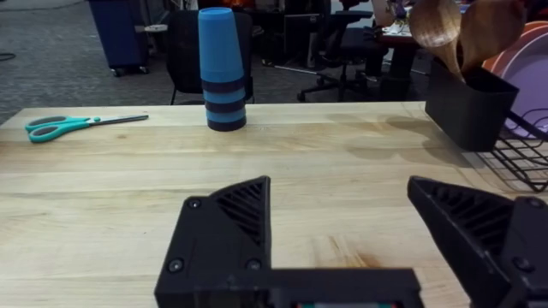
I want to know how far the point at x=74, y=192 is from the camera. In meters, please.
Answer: 0.441 m
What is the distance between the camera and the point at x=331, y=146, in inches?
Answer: 21.0 in
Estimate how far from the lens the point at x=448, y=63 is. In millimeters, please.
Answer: 459 mm
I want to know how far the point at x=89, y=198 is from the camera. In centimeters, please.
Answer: 42.9 cm
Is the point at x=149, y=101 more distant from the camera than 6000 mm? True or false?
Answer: false
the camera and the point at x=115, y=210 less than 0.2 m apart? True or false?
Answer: false
